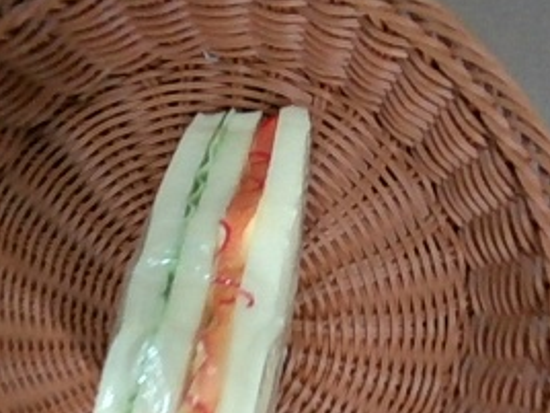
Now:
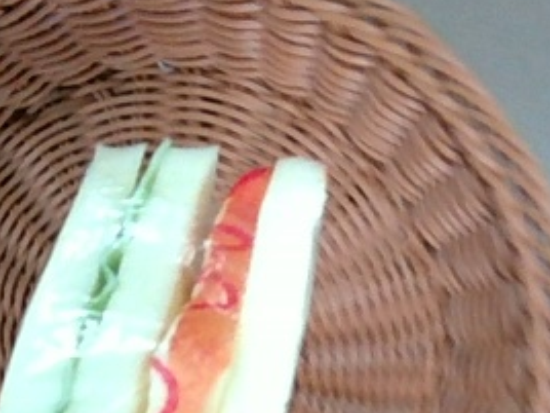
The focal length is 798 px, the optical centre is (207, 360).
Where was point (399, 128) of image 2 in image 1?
[430, 114]
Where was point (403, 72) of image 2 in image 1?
[437, 63]
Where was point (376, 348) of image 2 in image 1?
[404, 319]
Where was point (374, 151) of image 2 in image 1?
[405, 136]
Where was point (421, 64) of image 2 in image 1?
[454, 56]
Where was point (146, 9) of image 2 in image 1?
[199, 3]
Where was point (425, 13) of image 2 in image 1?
[452, 9]
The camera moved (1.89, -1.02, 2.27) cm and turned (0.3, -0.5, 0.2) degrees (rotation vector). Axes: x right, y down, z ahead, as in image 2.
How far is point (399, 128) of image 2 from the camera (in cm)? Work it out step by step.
In image 1: (430, 114)
Lens distortion: small
Corrected for the turn = (430, 114) rotated by (-0.3, 0.5, -0.2) degrees = (436, 117)
Disparity in x = 436 - 399 = 37 px
Pixels from centre = 436 - 207 = 229 px
Depth = (focal length × move right - pixels from centre × move ahead) / disparity = (798 × 1.89 - 229 × 2.27) / 37 = (1508.22 - 519.83) / 37 = 988.39 / 37 = 26.7 cm
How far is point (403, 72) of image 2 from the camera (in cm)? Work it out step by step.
In image 1: (437, 63)
Lens distortion: small
Corrected for the turn = (437, 63) rotated by (-0.3, 0.5, -0.2) degrees = (443, 66)
Disparity in x = 443 - 403 = 40 px
Pixels from centre = 443 - 207 = 236 px
Depth = (focal length × move right - pixels from centre × move ahead) / disparity = (798 × 1.89 - 236 × 2.27) / 40 = (1508.22 - 535.72) / 40 = 972.5 / 40 = 24.3 cm
